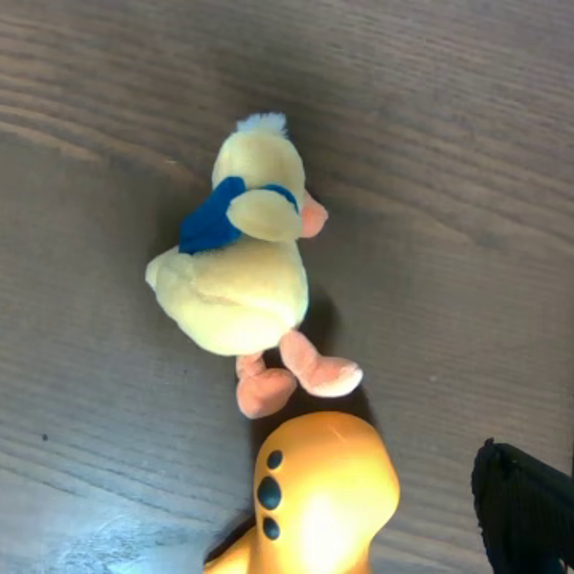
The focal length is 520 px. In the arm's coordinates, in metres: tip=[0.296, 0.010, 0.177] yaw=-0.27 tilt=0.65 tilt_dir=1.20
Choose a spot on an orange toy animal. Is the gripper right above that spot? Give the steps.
Orange toy animal: at (326, 480)
Going straight down, the gripper lands at: (195, 418)
Offset right in the image ≈ 0.054 m
Offset up in the image ≈ -0.022 m
Image right, in the arm's axes = (cos(yaw), sin(yaw)) = (cos(-0.27), sin(-0.27)) = (0.964, -0.267)
Image up, in the arm's axes = (-sin(yaw), cos(yaw)) = (0.267, 0.964)
Move = offset right · image right + offset up · image up = 0.054 · (0.964, -0.267) + (-0.022) · (0.267, 0.964) = (0.046, -0.036) m
New position = tip + move = (0.296, 0.010) + (0.046, -0.036) = (0.342, -0.026) m
Length of the move = √(0.046² + (-0.036)²) = 0.058 m
Lined up (within 0.02 m)? 0.058 ≥ 0.02, so no
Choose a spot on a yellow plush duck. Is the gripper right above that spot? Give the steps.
Yellow plush duck: at (227, 279)
Going straight down, the gripper lands at: (195, 418)
Offset right in the image ≈ 0.011 m
Offset up in the image ≈ 0.062 m
Image right, in the arm's axes = (cos(yaw), sin(yaw)) = (cos(-0.27), sin(-0.27)) = (0.964, -0.267)
Image up, in the arm's axes = (-sin(yaw), cos(yaw)) = (0.267, 0.964)
Move = offset right · image right + offset up · image up = 0.011 · (0.964, -0.267) + 0.062 · (0.267, 0.964) = (0.027, 0.057) m
New position = tip + move = (0.296, 0.010) + (0.027, 0.057) = (0.323, 0.067) m
Length of the move = √(0.027² + 0.057²) = 0.063 m
Lined up (within 0.02 m)? 0.063 ≥ 0.02, so no
